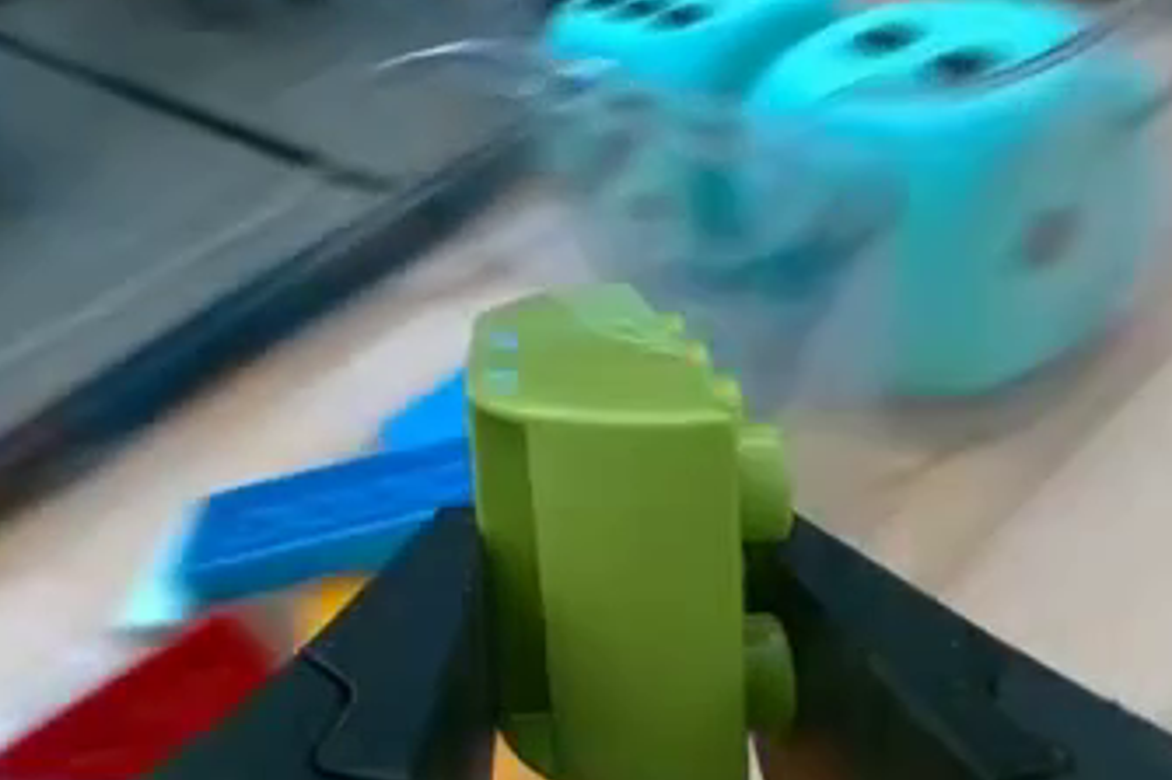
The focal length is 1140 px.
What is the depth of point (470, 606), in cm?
8.2
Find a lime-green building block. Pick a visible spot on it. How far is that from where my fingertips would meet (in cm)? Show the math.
Where the fingertips would meet: pixel (630, 562), depth ≈ 11.0 cm
Lime-green building block: pixel (613, 557), depth ≈ 9.0 cm
Ahead = object depth - fingertip depth = 9.0 - 11.0 = -2.0 cm
Right of the fingertips ≈ -0.3 cm
Down from the fingertips ≈ -0.4 cm
Total distance = sqrt(ahead^2 + right^2 + down^2) = sqrt((-2.0)^2 + (-0.3)^2 + (-0.4)^2) = 2.1 cm
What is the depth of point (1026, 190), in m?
0.262
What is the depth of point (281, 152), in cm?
288.7
